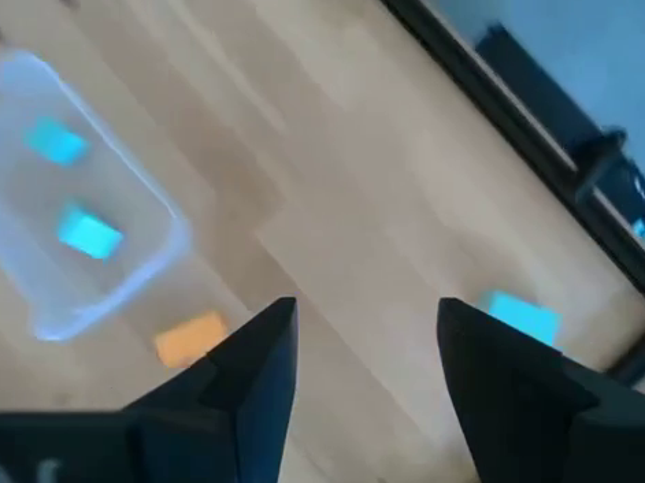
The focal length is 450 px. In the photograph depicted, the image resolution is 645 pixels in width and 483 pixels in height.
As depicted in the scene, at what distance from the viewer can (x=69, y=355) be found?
404mm

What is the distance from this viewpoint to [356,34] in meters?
0.425

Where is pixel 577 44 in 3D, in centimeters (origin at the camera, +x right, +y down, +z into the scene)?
(68.1, -52.7, 116.8)

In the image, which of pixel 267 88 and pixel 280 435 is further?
pixel 267 88

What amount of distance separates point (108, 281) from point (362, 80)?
0.305 m

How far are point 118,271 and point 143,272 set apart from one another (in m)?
0.023

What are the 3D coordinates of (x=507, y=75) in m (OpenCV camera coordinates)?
(0.178, -0.159, 0.422)

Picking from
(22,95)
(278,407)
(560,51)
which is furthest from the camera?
(560,51)

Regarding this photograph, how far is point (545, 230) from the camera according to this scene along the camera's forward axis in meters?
0.426

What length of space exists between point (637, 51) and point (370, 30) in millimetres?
1136

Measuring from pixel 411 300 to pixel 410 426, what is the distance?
0.118 metres

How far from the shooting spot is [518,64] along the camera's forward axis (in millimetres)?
426

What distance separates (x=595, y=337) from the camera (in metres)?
0.425

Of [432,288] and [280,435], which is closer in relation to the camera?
[280,435]

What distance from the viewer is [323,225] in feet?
1.371

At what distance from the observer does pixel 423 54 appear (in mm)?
428

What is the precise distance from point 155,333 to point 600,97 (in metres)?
1.258

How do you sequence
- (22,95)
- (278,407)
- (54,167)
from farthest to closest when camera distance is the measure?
1. (54,167)
2. (22,95)
3. (278,407)

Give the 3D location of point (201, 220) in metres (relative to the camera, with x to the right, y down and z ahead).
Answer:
(-0.113, -0.019, 0.414)

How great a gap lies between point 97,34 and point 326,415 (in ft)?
1.379

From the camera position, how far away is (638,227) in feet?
1.362

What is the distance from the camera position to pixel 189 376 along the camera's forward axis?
0.213 feet

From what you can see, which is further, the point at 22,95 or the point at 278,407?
the point at 22,95
